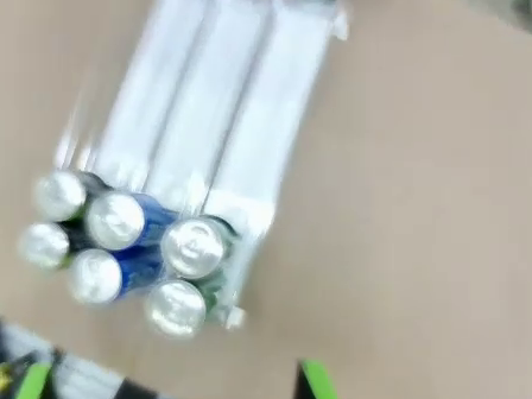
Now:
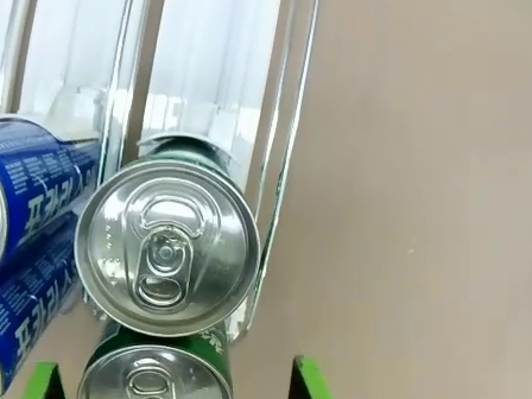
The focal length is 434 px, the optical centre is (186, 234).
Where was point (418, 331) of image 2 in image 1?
[347, 358]
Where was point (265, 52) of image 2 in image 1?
[270, 183]
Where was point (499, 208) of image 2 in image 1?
[409, 287]
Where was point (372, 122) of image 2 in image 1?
[325, 226]
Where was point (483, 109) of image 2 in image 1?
[401, 224]
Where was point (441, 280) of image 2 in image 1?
[364, 327]
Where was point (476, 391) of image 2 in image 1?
out of view
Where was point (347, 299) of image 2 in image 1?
[301, 326]
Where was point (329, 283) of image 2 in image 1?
[291, 314]
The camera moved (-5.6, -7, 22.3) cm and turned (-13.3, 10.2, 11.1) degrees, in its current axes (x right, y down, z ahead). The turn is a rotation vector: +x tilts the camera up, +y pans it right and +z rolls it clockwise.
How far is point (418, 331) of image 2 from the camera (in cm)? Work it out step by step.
Match in image 1: (347, 358)
Lens distortion: too large to triangulate
Depth by eye ≈ 27.9 cm
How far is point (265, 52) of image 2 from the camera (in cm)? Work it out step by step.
Match in image 1: (270, 183)
Lens distortion: too large to triangulate
Depth by eye ≈ 22.7 cm
